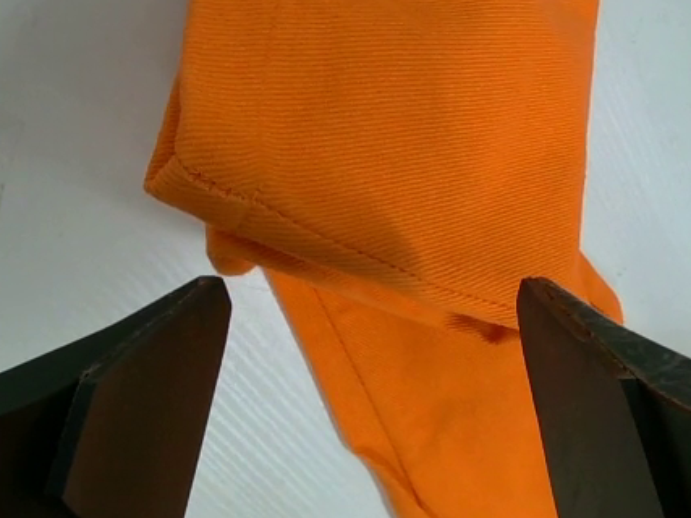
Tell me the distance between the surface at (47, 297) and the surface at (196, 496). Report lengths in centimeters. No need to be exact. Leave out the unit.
9
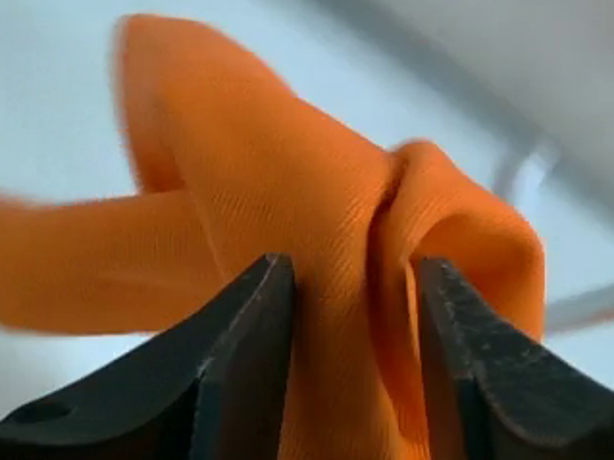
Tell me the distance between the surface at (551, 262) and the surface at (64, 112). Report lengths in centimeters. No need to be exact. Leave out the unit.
43
